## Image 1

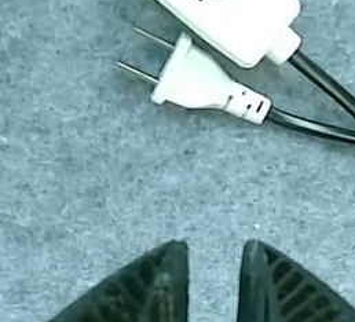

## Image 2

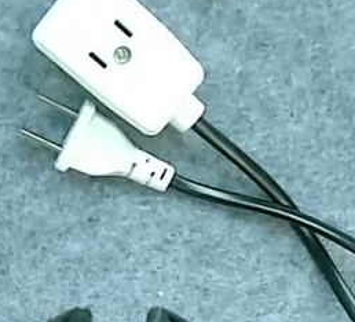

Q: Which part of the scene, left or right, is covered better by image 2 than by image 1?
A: right
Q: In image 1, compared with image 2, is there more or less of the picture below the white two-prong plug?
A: more
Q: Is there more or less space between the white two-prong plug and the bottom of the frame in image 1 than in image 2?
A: more
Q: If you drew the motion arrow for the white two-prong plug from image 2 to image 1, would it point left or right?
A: right
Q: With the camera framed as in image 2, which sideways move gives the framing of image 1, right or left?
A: left
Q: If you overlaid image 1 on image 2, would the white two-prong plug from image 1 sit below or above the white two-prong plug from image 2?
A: above
